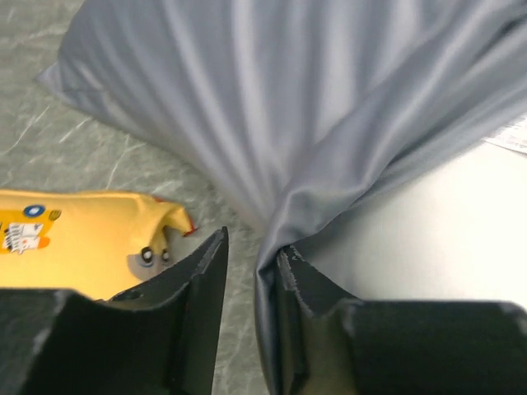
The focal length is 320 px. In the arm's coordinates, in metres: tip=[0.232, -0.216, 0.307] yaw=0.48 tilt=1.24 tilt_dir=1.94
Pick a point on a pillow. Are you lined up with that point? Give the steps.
Pillow: pixel (95, 244)
Going straight down, the gripper lands at: (189, 286)
Gap right in the picture ≈ -0.102 m
Gap up in the picture ≈ 0.028 m
Picture right, in the arm's axes = (cos(yaw), sin(yaw)) = (cos(0.48), sin(0.48)) = (0.887, 0.462)
Picture up, in the arm's axes = (-sin(yaw), cos(yaw)) = (-0.462, 0.887)
Move = gap right * picture right + gap up * picture up = -0.102 * (0.887, 0.462) + 0.028 * (-0.462, 0.887) = (-0.103, -0.022) m
Goal = tip + move = (0.232, -0.216) + (-0.103, -0.022) = (0.129, -0.238) m
Distance to move = sqrt((-0.103)^2 + (-0.022)^2) = 0.105 m
Lined up (within 0.02 m)? 0.105 >= 0.02, so no
